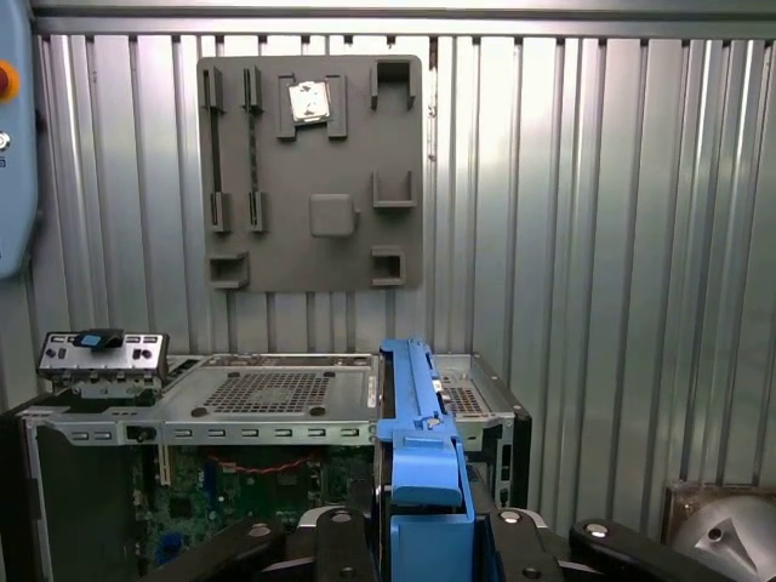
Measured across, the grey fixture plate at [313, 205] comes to 20.7cm.
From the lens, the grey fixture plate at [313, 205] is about 32.2cm away.
